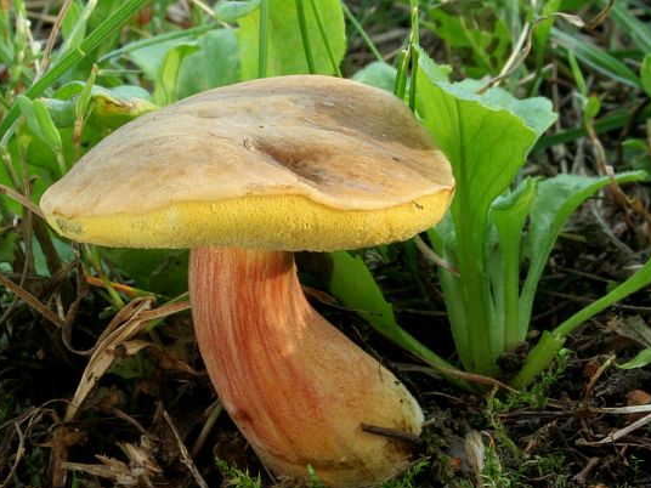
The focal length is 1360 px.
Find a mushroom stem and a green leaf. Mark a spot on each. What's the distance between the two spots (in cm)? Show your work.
Mushroom stem: at (294, 374), depth ≈ 23.4 cm
Green leaf: at (477, 182), depth ≈ 24.7 cm
Offset across the image ≈ 4.7 cm
Depth offset = 24.7 - 23.4 = 1.3 cm
Straight-line distance = sqrt(offset across the image^2 + depth offset^2) = sqrt(4.7^2 + 1.3^2) = 4.9 cm
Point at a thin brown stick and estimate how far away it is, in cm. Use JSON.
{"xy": [202, 486], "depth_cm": 24.3}
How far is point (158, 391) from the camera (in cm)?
26.7
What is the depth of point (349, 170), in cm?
20.8
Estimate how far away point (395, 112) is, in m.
0.236
